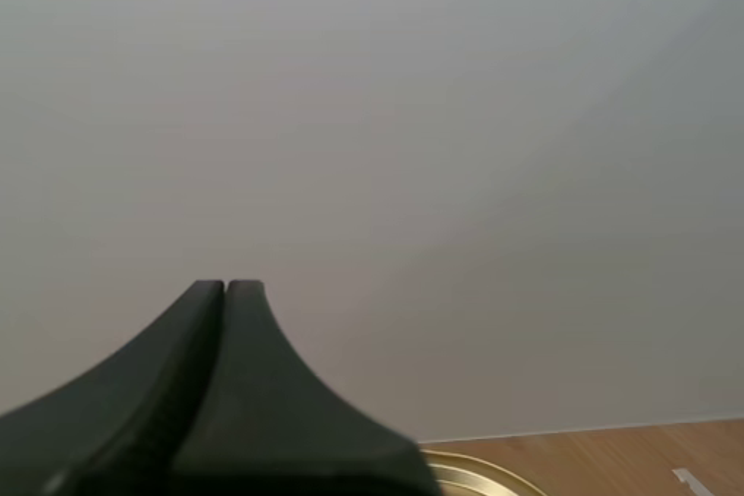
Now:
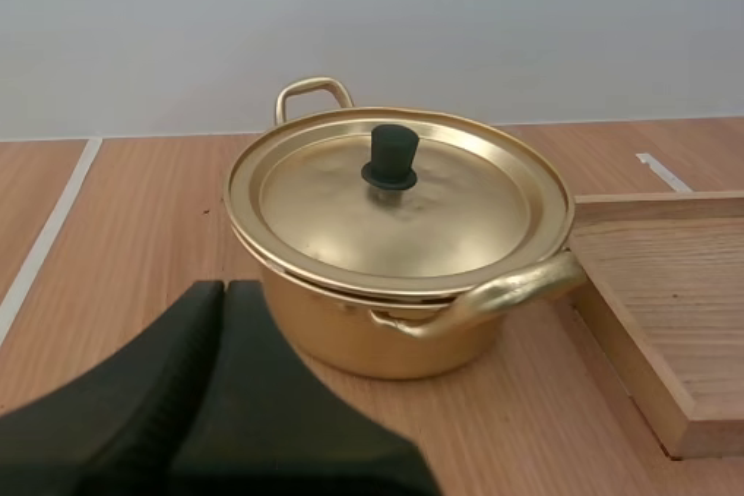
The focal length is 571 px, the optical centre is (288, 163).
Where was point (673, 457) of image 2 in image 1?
out of view
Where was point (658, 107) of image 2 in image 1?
[684, 410]
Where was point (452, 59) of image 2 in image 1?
[472, 374]
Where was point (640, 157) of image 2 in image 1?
[678, 474]
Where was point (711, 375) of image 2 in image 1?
out of view
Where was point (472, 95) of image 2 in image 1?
[497, 407]
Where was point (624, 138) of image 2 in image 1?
[657, 448]
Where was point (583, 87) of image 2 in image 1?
[603, 393]
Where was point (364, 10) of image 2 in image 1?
[386, 336]
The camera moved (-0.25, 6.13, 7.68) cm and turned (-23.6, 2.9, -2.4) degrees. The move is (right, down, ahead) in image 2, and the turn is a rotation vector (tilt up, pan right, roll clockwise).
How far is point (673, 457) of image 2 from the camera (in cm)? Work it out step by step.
Match in image 1: out of view, so can't triangulate
Depth ≈ 23.4 cm
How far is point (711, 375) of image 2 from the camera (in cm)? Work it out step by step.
Match in image 1: out of view, so can't triangulate
Depth ≈ 25.7 cm
